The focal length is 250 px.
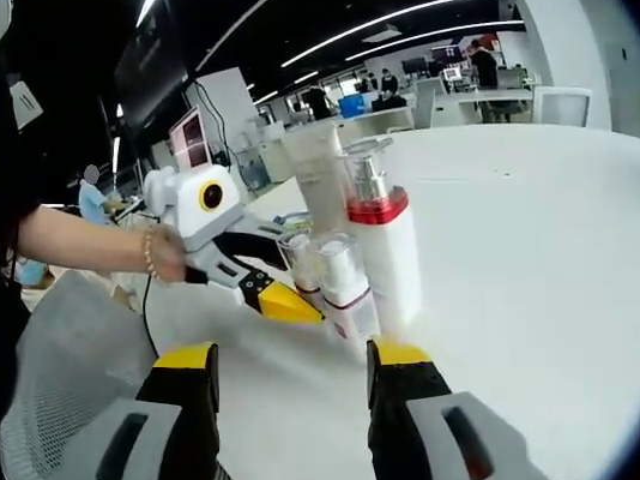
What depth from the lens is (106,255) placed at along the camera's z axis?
233 millimetres

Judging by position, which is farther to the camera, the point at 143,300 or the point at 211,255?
the point at 143,300

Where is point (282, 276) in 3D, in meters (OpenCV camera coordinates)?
(-0.055, 0.054, 0.370)

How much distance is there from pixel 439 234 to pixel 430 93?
82.48 inches

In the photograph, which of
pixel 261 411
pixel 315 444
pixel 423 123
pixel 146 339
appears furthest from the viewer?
pixel 423 123

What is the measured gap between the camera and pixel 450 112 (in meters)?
1.836

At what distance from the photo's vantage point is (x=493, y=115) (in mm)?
2420

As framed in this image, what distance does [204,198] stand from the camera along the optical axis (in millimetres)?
200

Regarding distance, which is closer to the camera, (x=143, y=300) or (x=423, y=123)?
(x=143, y=300)

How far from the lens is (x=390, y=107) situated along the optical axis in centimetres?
236.3

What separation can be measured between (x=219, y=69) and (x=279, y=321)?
5286 mm

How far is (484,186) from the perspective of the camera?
1.290 ft

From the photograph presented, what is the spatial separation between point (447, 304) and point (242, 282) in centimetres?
19.6

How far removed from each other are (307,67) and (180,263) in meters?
5.714

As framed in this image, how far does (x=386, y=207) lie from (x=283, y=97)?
18.606 feet

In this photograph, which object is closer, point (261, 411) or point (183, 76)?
point (261, 411)

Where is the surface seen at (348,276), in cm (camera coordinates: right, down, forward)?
(1.8, 2.3, 15.6)

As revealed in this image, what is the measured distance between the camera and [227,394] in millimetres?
208

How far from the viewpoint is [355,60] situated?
4.494 metres

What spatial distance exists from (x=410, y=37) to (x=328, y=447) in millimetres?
6078

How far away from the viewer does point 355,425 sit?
15.5 centimetres

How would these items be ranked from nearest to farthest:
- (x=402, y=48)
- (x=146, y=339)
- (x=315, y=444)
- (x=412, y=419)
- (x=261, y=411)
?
(x=412, y=419), (x=315, y=444), (x=261, y=411), (x=146, y=339), (x=402, y=48)

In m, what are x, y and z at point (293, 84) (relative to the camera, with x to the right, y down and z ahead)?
(-0.506, -3.357, 4.731)
